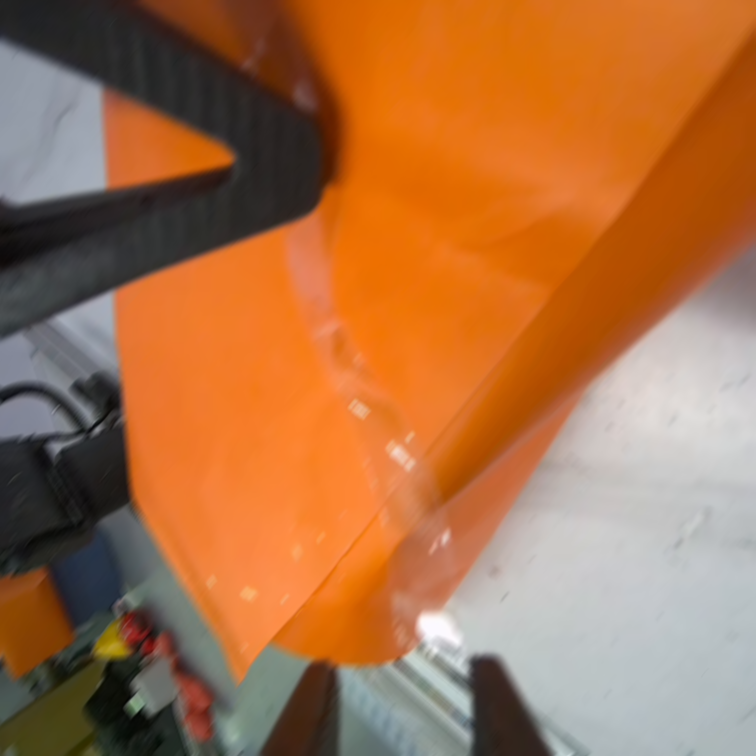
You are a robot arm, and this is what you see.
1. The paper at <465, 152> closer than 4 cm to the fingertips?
No
